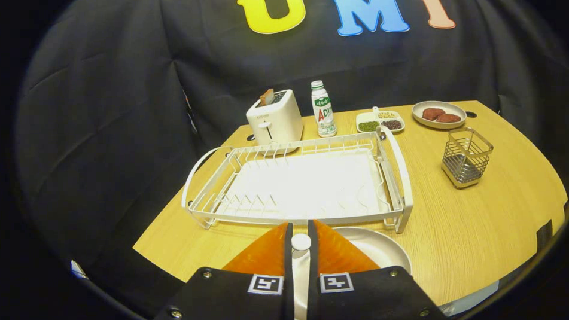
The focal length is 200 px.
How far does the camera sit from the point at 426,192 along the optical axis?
0.937 feet

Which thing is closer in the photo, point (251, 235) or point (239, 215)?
point (251, 235)

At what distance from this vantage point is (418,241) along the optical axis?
0.210 metres

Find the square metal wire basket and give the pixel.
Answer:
(466, 157)

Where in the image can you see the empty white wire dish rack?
[297,180]

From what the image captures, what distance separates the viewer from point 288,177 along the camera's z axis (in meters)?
0.481

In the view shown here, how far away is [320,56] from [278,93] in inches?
11.89

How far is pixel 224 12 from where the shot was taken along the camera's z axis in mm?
661

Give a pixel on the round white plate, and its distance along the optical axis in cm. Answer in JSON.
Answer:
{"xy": [377, 249], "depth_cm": 23.3}

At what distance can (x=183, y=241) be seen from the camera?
354 mm

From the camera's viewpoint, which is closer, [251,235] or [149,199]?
[251,235]

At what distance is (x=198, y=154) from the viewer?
3.489ft

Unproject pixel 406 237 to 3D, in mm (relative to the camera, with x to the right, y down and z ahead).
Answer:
(174, 137, 226)

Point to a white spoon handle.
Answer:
[301, 242]

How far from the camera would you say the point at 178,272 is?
274 millimetres

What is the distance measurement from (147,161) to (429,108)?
1.235m

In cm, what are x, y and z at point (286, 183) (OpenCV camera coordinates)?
(0.5, 6.5, 45.9)

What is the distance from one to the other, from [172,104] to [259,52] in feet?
1.797

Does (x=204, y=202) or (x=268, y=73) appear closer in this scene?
(x=204, y=202)

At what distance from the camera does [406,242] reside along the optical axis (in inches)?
8.63

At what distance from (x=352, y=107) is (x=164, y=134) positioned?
0.946m
